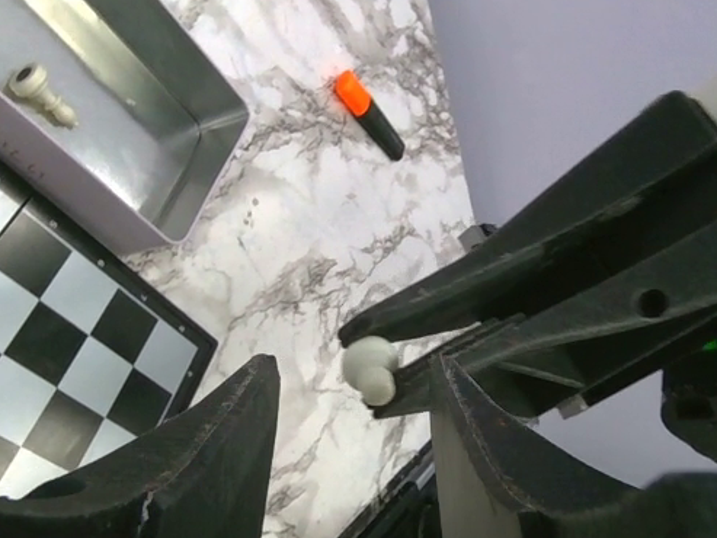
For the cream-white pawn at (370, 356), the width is 0.013 m.
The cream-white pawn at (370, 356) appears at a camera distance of 0.164 m.
